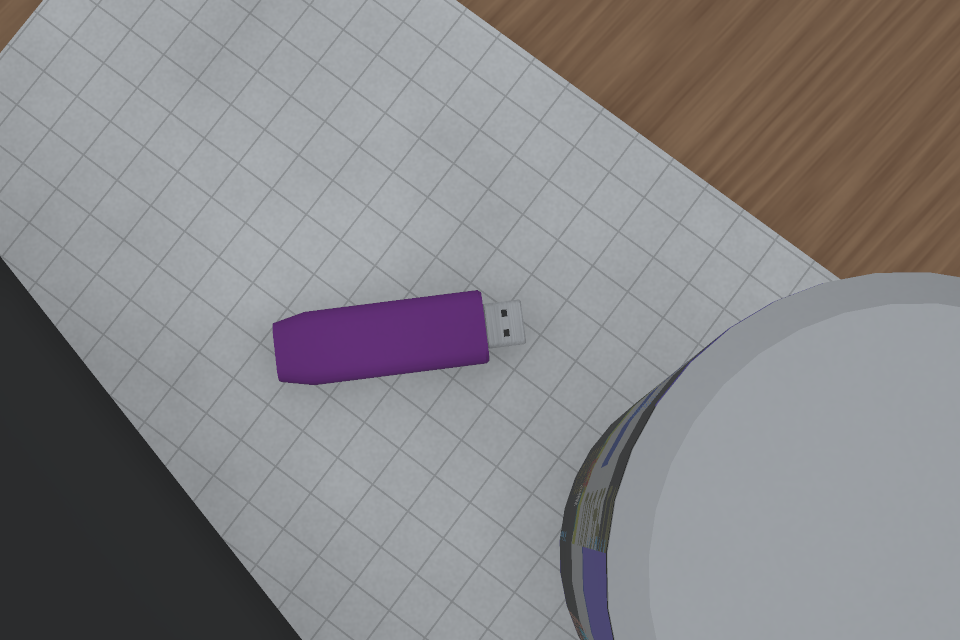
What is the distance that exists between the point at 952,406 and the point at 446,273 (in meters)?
0.14

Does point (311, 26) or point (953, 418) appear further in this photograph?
point (311, 26)

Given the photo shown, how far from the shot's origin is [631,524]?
16.5 centimetres

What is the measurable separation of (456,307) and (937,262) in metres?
0.09

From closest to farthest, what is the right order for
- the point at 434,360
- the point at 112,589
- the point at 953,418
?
the point at 953,418
the point at 112,589
the point at 434,360

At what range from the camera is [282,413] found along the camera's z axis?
0.941 ft

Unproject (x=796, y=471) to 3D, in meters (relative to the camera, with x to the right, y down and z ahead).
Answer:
(0.033, 0.016, 0.164)

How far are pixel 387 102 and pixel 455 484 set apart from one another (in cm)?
7.3

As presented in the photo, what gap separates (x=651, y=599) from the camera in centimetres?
16.2

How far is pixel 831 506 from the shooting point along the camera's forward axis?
0.535ft

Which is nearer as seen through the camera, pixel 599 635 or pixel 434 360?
pixel 599 635

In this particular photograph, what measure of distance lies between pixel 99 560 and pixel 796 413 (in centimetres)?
8.6

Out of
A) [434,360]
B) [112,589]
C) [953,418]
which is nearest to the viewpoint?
[953,418]

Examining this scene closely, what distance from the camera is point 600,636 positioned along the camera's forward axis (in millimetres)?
189

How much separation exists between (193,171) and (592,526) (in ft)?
0.43

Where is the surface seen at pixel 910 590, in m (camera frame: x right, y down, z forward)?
(0.045, 0.028, 0.162)

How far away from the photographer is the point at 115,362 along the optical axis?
0.29m

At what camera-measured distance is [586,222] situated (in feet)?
0.95

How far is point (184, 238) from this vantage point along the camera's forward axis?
0.955ft

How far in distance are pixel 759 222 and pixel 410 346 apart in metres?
0.07

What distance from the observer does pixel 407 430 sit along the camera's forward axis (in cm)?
28.6

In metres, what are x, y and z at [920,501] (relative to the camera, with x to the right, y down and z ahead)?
(0.046, 0.019, 0.163)
